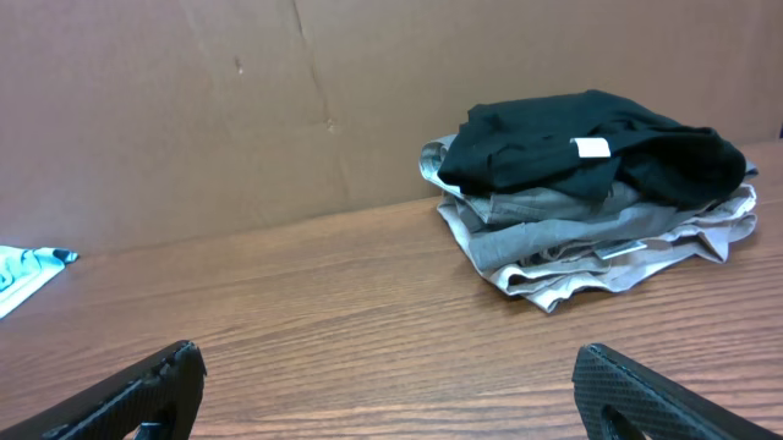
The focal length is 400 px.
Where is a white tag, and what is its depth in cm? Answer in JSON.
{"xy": [593, 146], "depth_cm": 35.3}
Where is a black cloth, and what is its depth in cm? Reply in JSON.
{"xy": [512, 154], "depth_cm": 37.0}
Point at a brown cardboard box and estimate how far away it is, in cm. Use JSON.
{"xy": [208, 117], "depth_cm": 58.6}
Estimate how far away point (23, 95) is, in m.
0.576
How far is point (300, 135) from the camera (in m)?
0.598
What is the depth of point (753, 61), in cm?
54.0
